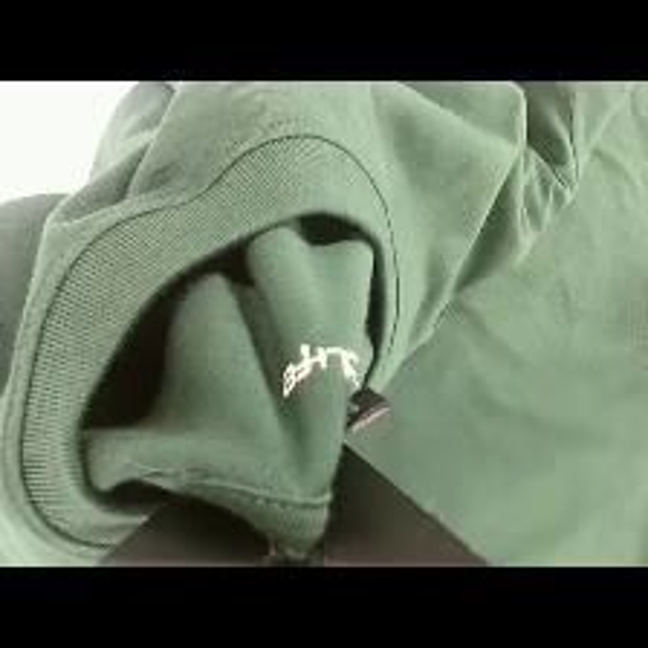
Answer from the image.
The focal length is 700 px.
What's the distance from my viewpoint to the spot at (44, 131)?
27.7 cm
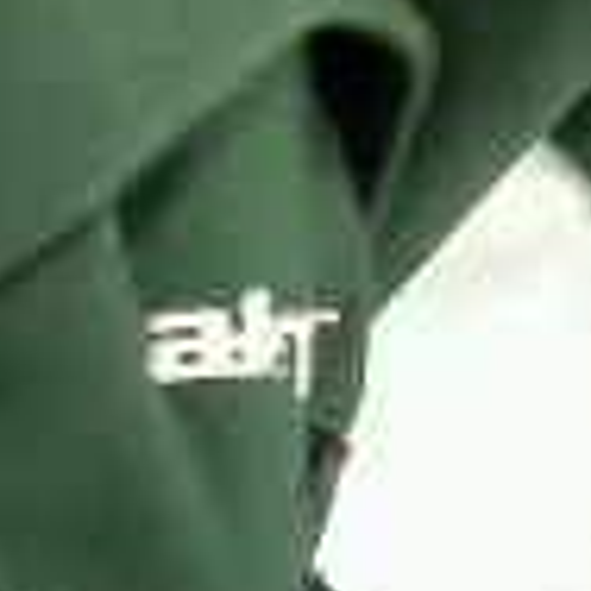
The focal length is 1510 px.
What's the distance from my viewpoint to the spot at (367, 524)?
27.3 cm
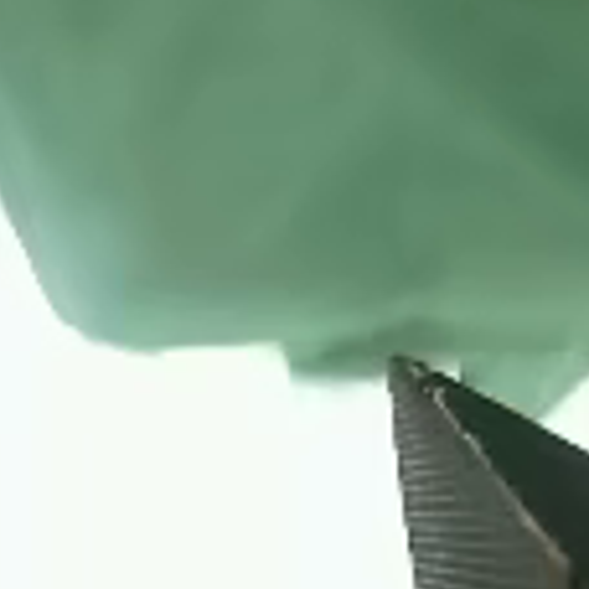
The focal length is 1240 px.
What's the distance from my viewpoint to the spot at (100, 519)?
29.8 cm
